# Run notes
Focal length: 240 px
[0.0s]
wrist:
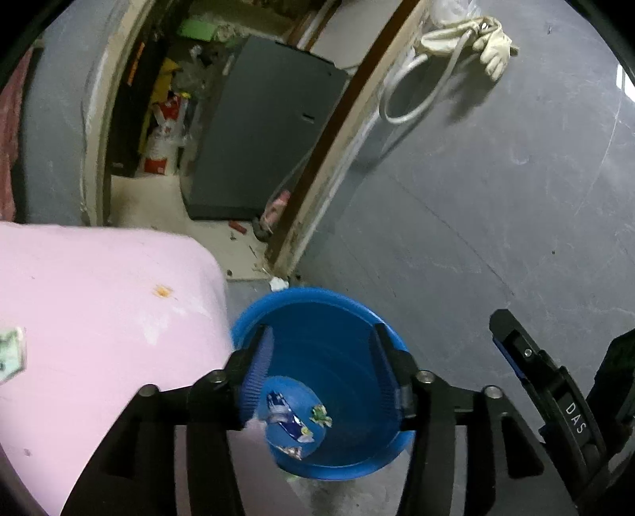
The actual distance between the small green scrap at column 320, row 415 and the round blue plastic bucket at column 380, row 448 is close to 257 millimeters.
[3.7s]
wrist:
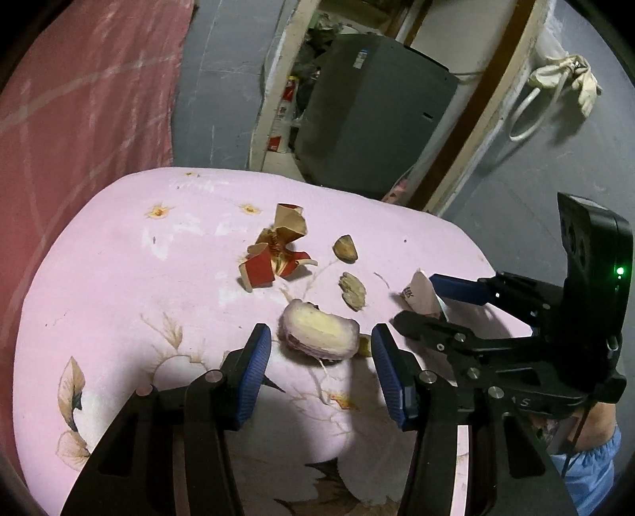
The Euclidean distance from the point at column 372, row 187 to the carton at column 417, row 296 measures 1151 millimeters.
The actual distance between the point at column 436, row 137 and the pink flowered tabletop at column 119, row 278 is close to 1322 millimeters.
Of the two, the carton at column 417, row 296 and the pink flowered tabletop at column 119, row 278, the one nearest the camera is the pink flowered tabletop.
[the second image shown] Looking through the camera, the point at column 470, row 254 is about 258 millimeters away.
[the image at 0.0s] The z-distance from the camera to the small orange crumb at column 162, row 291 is 151 millimeters.
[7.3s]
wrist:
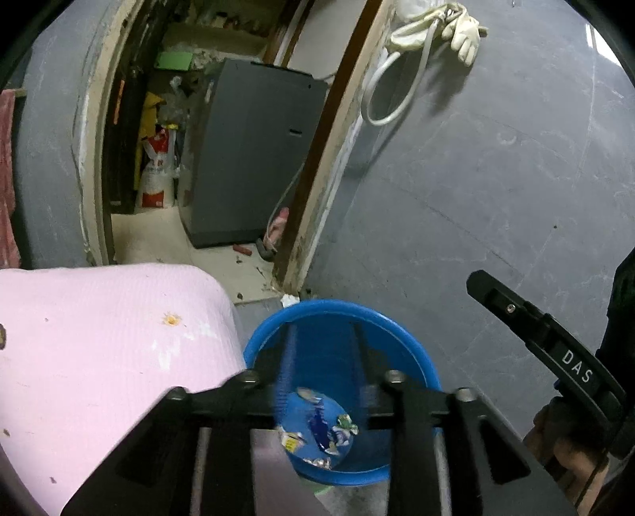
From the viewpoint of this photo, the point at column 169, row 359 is 132 millimeters away.
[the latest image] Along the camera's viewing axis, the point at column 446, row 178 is 552 millimeters out.
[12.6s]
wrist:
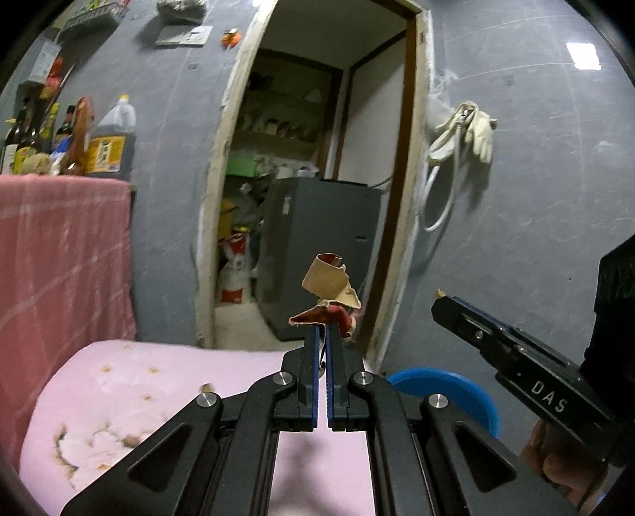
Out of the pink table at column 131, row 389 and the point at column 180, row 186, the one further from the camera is the point at column 180, row 186.
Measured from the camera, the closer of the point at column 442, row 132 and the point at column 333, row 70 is the point at column 442, row 132.
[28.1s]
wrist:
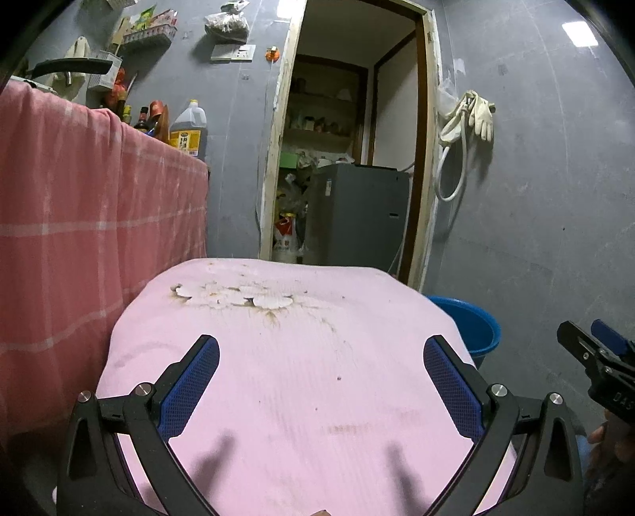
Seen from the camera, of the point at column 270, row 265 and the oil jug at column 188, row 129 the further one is the oil jug at column 188, row 129.
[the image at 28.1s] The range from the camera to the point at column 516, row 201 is 655 millimeters.
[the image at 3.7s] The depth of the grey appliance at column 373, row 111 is 859 millimeters.
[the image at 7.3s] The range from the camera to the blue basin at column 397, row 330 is 362 millimeters.
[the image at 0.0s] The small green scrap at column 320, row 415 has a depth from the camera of 456 millimeters.
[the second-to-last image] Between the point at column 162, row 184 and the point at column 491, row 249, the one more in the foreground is the point at column 162, row 184.
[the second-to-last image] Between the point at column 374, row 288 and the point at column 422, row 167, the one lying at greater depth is the point at column 374, row 288.
